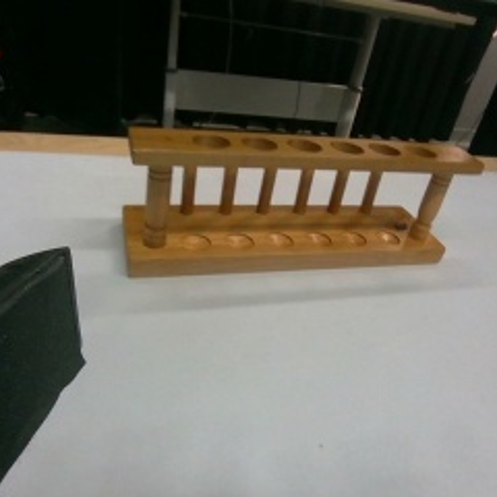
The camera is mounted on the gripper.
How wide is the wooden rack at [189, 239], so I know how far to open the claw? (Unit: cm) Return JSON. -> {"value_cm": 9.1}
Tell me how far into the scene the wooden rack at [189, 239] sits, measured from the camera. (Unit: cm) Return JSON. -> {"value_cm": 30.0}
